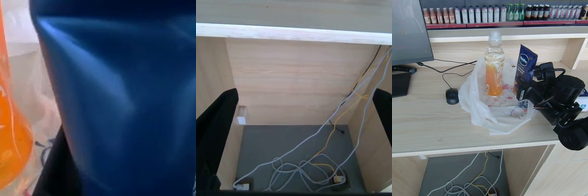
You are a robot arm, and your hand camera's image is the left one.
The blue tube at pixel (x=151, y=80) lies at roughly 4.7 centimetres from the camera.
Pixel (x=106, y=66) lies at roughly 4.7 centimetres from the camera.
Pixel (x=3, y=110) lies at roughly 16.4 centimetres from the camera.
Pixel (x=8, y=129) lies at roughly 17.0 centimetres from the camera.
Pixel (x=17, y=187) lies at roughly 18.8 centimetres from the camera.
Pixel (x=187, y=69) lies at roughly 4.6 centimetres from the camera.
